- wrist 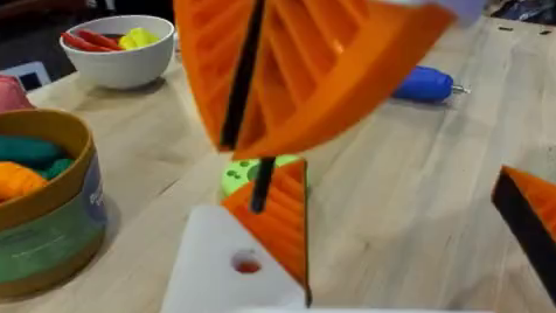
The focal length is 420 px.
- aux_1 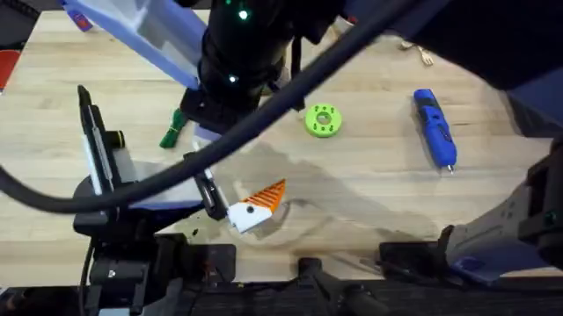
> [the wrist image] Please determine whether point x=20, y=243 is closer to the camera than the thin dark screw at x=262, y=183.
No
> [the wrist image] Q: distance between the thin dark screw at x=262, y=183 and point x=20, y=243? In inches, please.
10.0 inches
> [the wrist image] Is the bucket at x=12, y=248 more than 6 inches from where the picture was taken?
Yes
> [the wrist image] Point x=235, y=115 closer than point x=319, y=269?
Yes
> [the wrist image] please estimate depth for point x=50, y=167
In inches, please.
14.8 inches
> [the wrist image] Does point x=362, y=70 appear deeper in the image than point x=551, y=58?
No
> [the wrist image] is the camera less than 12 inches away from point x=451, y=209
No
